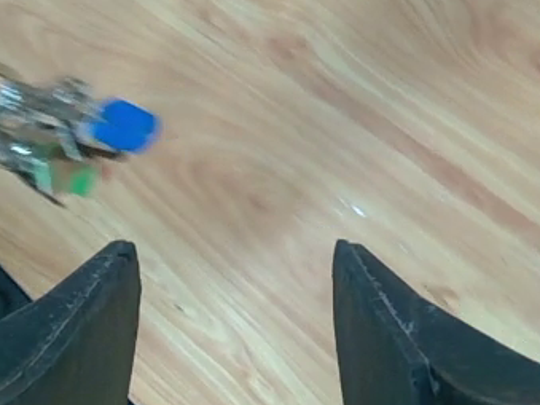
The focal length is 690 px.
Of the spot at x=144, y=332 and the spot at x=94, y=337, which one is farther from the camera?
A: the spot at x=144, y=332 B: the spot at x=94, y=337
A

Distance of the spot at x=341, y=153 from the lens?
A: 714 mm B: 203 mm C: 470 mm D: 309 mm
C

distance the spot at x=16, y=201 and the spot at x=301, y=319
A: 249 mm B: 505 mm
A

